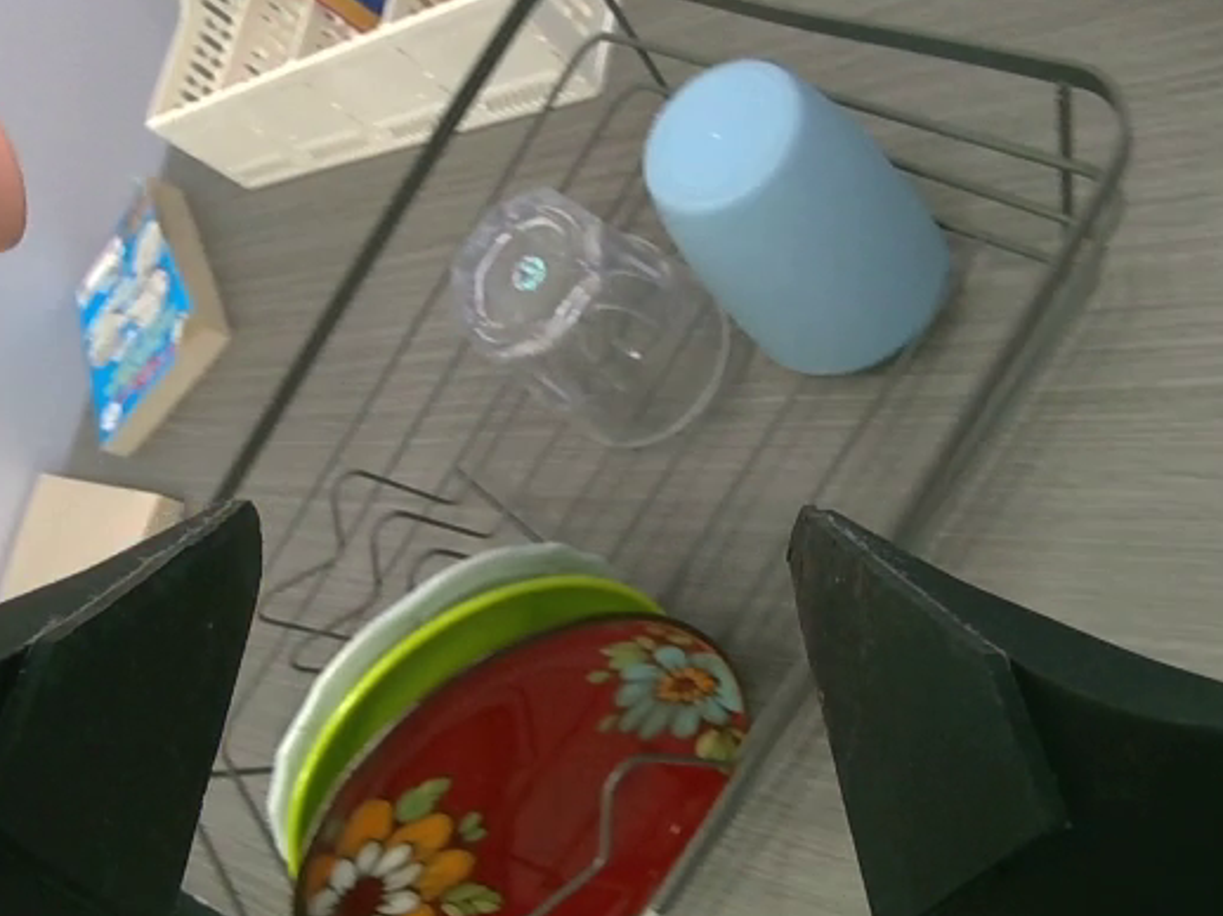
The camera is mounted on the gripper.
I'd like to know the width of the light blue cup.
2.6 inches wide.
